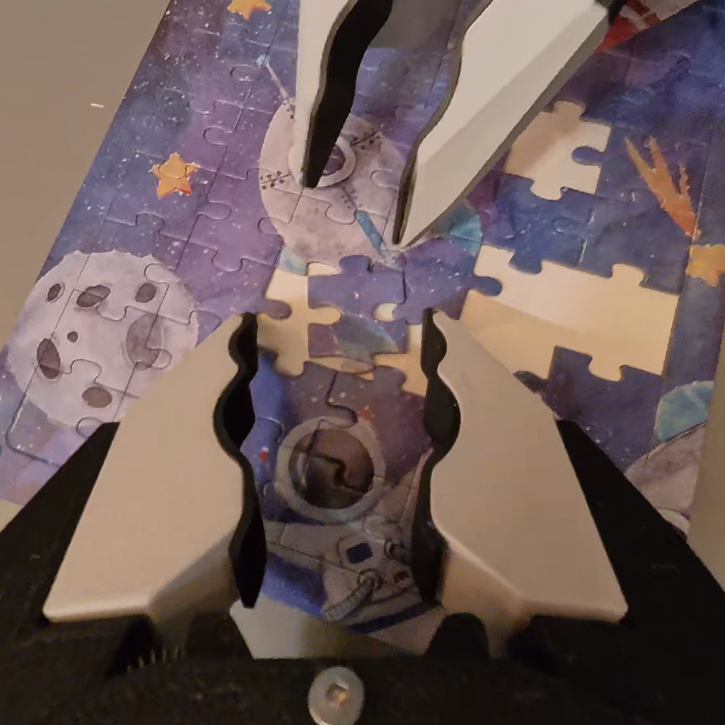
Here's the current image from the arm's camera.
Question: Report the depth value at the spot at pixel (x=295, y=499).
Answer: 0.140 m

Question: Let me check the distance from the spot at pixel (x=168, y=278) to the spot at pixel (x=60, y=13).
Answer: 0.122 m

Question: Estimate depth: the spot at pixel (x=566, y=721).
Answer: 0.049 m

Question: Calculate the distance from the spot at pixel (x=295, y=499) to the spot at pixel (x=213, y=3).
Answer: 0.185 m

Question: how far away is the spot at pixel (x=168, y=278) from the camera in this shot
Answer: 0.157 m

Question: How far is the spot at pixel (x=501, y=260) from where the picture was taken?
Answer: 0.156 m

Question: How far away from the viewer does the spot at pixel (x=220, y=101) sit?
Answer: 0.172 m

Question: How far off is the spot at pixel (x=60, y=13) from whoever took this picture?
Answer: 0.184 m

